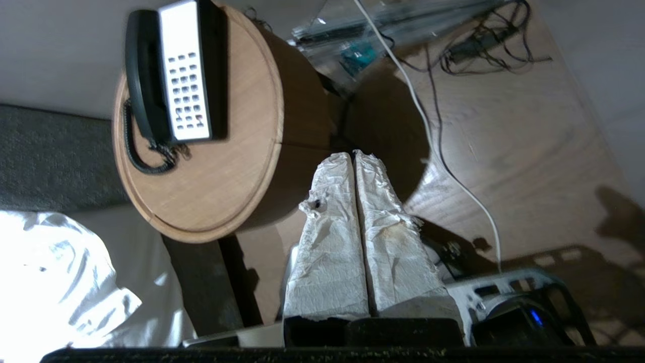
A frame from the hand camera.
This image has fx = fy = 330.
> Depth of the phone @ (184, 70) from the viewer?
Roughly 0.494 m.
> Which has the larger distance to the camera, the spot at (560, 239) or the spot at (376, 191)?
The spot at (560, 239).
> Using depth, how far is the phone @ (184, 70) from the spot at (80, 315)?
Roughly 0.644 m.
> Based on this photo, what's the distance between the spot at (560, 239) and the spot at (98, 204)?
Roughly 1.204 m.
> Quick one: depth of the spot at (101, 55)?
Roughly 0.732 m.
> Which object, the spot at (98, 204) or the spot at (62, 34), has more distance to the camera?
The spot at (98, 204).
